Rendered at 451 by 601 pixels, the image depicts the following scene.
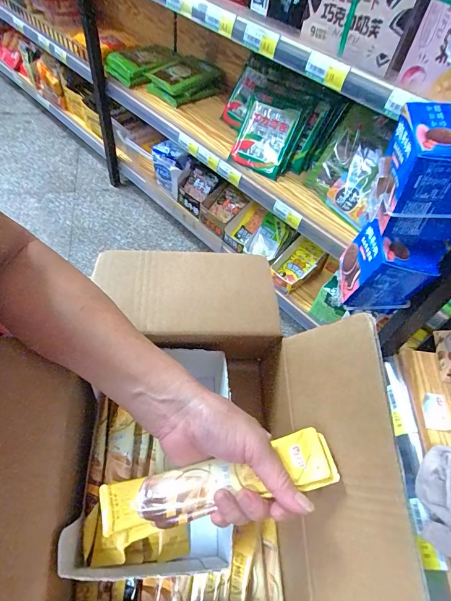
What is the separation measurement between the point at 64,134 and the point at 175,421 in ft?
5.34

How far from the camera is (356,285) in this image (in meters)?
0.50

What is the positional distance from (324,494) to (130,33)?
1.52 m

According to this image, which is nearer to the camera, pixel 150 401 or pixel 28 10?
pixel 150 401

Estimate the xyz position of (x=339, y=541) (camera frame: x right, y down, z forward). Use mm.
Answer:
(88, 185, 271)

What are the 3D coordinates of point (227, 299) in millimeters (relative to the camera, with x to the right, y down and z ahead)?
(2, -1, 379)

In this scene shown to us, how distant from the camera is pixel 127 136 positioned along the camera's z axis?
118.1 cm

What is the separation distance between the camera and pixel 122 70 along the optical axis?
1.03 meters

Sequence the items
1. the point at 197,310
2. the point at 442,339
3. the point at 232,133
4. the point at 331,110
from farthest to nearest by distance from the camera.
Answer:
1. the point at 232,133
2. the point at 331,110
3. the point at 442,339
4. the point at 197,310

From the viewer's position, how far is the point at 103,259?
38.5 cm

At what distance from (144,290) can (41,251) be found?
104 millimetres

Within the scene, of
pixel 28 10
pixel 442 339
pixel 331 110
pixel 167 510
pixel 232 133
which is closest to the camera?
pixel 167 510

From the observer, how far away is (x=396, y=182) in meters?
0.38

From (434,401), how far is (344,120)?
0.60 meters

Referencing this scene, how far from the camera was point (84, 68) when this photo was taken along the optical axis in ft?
3.63

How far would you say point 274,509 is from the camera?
25.5cm

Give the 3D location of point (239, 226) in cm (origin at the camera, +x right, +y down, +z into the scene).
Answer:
(4.3, -22.7, 107.5)

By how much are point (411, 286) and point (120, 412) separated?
40.7 centimetres

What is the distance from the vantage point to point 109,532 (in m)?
0.27

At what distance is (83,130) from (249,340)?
4.471 ft

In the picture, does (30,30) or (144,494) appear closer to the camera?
(144,494)

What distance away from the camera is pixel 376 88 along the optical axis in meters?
0.54
